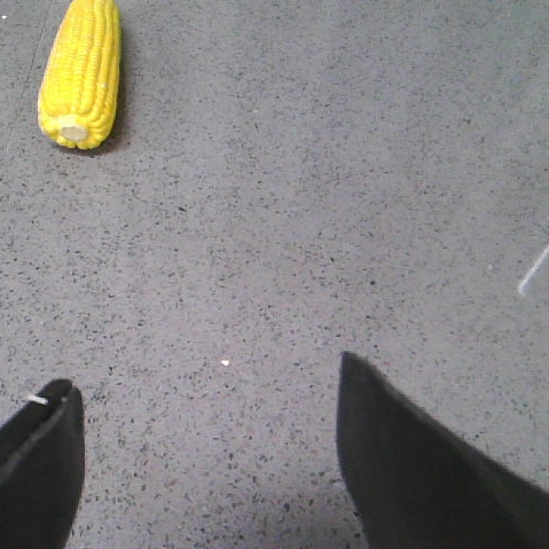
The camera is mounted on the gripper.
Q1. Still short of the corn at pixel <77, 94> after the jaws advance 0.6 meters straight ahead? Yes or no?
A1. No.

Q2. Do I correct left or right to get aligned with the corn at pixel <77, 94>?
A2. Left.

